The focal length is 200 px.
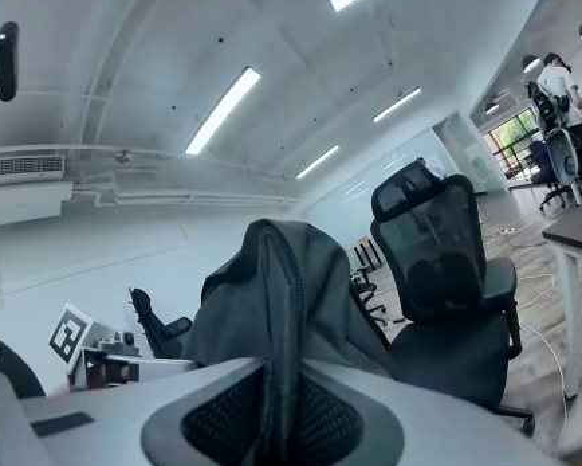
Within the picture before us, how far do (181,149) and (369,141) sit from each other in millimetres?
4557

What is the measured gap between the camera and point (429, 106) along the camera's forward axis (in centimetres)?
419.5

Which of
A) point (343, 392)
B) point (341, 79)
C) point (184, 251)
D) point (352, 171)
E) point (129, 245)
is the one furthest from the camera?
point (352, 171)

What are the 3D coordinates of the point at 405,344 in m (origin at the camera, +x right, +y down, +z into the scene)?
(0.529, 0.489, 0.767)

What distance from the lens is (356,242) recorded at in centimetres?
527.6

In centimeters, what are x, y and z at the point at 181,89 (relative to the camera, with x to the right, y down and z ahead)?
(-138.6, -192.3, 223.6)

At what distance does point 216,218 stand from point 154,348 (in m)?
2.67

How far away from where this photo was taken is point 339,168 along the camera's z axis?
5.66 metres

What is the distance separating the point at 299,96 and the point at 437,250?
12.852 feet

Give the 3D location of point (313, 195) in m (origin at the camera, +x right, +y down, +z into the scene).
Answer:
(0.651, -1.115, 6.010)

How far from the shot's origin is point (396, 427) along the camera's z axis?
41 millimetres

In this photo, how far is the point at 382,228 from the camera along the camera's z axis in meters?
1.00

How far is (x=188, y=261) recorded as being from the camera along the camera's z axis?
2.96m

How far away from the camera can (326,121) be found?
4.68 m

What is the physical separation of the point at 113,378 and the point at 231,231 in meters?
3.99

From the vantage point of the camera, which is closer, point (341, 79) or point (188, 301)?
point (188, 301)

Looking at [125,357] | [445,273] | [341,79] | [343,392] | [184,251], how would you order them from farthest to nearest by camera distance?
[341,79]
[184,251]
[445,273]
[125,357]
[343,392]

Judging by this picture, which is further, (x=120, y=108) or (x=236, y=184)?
(x=236, y=184)

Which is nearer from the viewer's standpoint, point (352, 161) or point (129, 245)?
point (129, 245)

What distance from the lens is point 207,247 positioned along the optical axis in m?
3.37

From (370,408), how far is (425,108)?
20.555 ft

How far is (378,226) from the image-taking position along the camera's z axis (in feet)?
3.37

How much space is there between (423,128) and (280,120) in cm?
348.8
